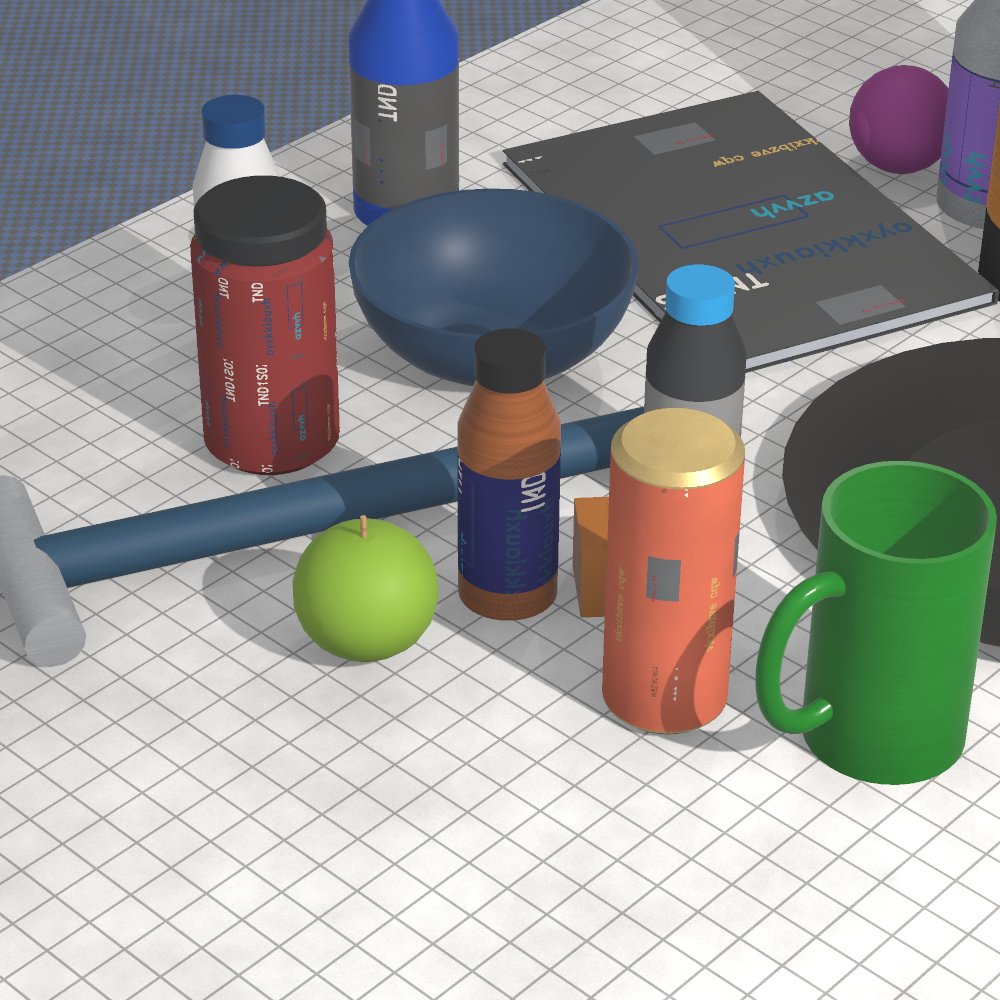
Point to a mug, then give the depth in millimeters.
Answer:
[887,623], 1055 millimeters

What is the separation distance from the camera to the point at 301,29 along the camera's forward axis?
3739 millimetres

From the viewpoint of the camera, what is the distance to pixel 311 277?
3.994ft

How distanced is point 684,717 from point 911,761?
0.094 meters

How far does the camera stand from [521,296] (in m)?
1.392

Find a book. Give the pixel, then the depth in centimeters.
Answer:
(758,224), 145.0 centimeters

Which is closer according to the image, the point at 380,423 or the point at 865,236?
the point at 380,423

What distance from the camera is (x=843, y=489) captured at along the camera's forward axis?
1.083m

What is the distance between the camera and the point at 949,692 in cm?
108.2

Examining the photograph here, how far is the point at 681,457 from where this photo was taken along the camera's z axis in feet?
3.469

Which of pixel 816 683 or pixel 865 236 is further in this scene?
pixel 865 236

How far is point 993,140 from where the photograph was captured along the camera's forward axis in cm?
143.3

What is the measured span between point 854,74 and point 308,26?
7.300ft

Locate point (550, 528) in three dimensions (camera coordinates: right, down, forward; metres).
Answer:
(0.022, 0.012, 1.170)

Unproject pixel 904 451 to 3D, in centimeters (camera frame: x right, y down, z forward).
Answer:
(19.2, -2.3, 128.6)

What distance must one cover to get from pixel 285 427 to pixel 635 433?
24.0 cm

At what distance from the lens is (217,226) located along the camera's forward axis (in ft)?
3.956

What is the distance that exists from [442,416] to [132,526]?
7.32 inches

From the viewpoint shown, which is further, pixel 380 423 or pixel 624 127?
pixel 624 127
